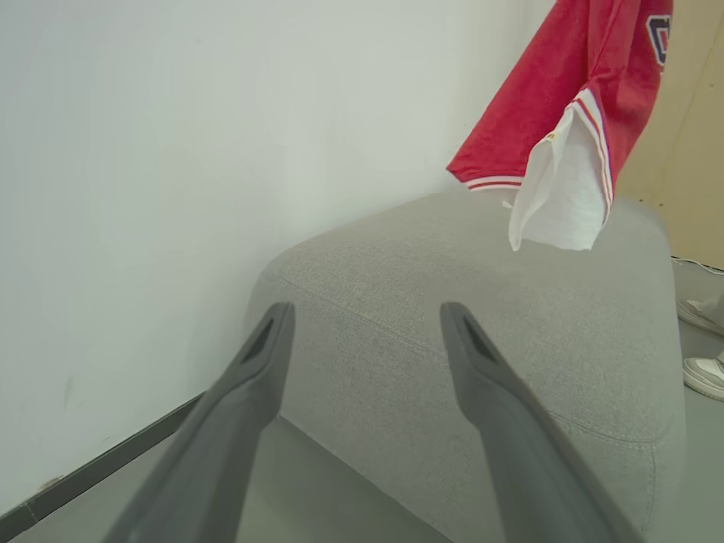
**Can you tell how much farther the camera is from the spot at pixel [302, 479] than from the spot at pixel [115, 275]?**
11.7 centimetres

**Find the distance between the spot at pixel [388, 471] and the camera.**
43.2 centimetres

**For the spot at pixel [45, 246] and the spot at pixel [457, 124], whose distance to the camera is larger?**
the spot at pixel [457, 124]

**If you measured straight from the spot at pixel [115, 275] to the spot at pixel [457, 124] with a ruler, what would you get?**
95.3 centimetres

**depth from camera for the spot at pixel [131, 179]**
44.2 centimetres

